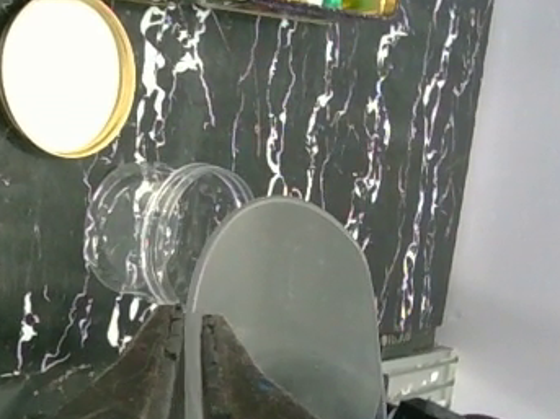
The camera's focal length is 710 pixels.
Query: Is the separation between the spot at pixel x=345, y=100 and the camera under 10 in? Format: JSON
Result: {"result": false}
Query: what is distance of the spot at pixel x=469, y=291 to the camera
Report lengths in inches. Format: JSON
Result: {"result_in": 34.7}
Query: Tell me how much more distant the spot at pixel x=106, y=95 is than the spot at pixel x=15, y=7. Report lengths in inches. Format: JSON
Result: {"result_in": 2.0}
Query: Of the spot at pixel x=400, y=294 and the spot at pixel x=59, y=149, is the latter farther from the camera? Format: JSON
Result: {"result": false}
